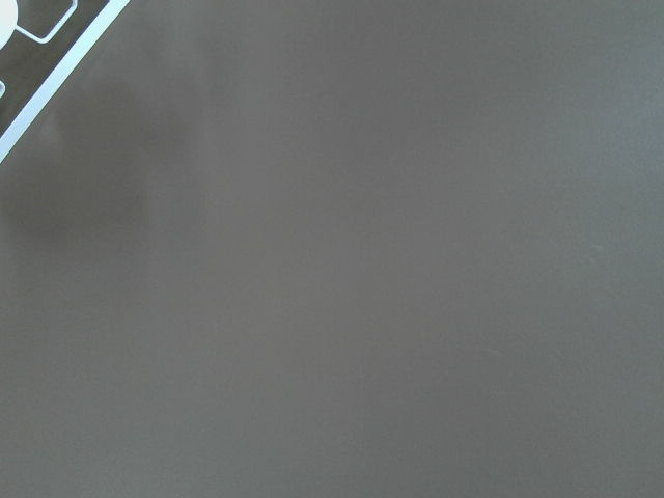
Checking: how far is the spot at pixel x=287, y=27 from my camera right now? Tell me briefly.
Looking through the camera, the spot at pixel x=287, y=27 is about 36.4 centimeters away.
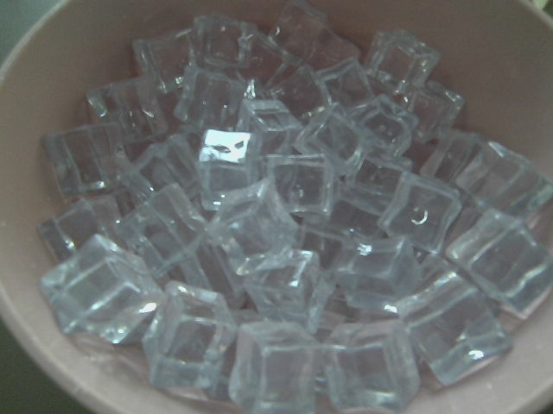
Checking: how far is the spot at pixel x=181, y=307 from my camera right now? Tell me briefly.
Looking through the camera, the spot at pixel x=181, y=307 is about 13.5 centimeters away.
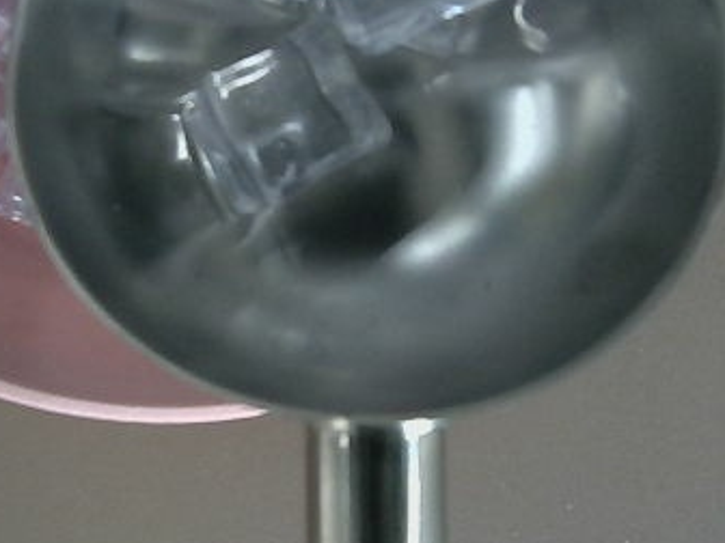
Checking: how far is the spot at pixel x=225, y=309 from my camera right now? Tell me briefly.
Looking through the camera, the spot at pixel x=225, y=309 is about 12.7 centimeters away.
